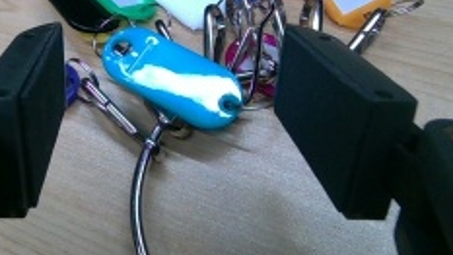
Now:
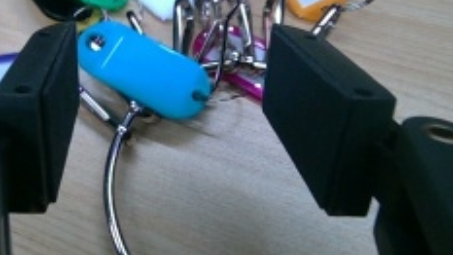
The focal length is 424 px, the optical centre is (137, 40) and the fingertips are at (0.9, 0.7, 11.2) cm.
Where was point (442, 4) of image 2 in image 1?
out of view
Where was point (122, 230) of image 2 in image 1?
[150, 253]
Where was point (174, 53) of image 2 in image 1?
[203, 61]
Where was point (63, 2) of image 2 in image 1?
[89, 14]
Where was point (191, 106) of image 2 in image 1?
[221, 116]
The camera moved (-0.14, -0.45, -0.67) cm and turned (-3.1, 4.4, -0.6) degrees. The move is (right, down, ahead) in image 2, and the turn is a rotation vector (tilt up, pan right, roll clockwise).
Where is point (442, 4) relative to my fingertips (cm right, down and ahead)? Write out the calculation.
In image 1: out of view, so can't triangulate
Depth ≈ 16.2 cm
Right of the camera = (x - centre x) × depth / focal length = (442 - 137) × 16.2 / 424 = 11.7 cm
Down from the camera = (y - centre y) × depth / focal length = (4 - 40) × 16.2 / 424 = -1.4 cm
From the fingertips = (right, down, depth) - fingertips = (11.7, -1.4, 16.2) - (0.9, 0.7, 11.2) = (10.8, -2.1, 5.0) cm
Would closing now pinch that exact spot? no
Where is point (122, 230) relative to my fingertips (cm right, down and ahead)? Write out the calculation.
In image 1: (150, 253)
Lens distortion: small
With the camera's turn undone = (150, 253) rotated by (3.1, -4.4, 0.6) degrees = (115, 225)
Parallax in x = 115 - 122 = -7 px, too small to triangulate
Depth ≈ 12.7 cm
Right of the camera = (x - centre x) × depth / focal length = (122 - 137) × 12.7 / 424 = -0.4 cm
Down from the camera = (y - centre y) × depth / focal length = (230 - 40) × 12.7 / 424 = 5.7 cm
From the fingertips = (right, down, depth) - fingertips = (-0.4, 5.7, 12.7) - (0.9, 0.7, 11.2) = (-1.3, 5.0, 1.5) cm
Would closing now pinch that exact spot? no
